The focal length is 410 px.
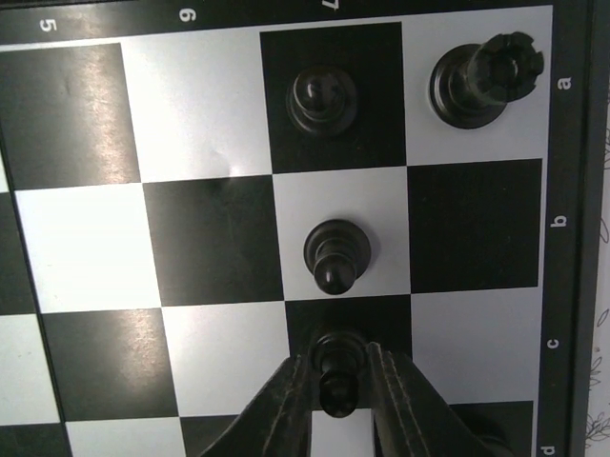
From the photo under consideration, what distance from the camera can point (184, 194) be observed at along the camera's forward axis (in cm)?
10.1

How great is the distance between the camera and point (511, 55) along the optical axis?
6.4 centimetres

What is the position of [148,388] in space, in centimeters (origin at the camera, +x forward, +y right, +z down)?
(11.2, -4.1, 4.3)

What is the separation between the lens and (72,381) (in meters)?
0.11

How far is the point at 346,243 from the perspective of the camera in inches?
3.55

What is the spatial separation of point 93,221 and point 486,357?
0.10 metres

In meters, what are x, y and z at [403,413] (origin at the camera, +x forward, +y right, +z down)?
(0.066, 0.016, 0.031)

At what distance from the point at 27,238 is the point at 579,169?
0.441 feet

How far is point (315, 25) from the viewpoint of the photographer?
9.0cm

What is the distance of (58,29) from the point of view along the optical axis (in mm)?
96

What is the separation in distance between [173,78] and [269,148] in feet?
0.09

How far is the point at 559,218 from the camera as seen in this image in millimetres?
92

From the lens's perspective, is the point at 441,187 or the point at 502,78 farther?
the point at 441,187

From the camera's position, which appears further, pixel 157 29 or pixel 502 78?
pixel 157 29

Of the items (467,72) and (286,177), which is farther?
(286,177)

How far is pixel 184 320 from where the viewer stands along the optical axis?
0.11m

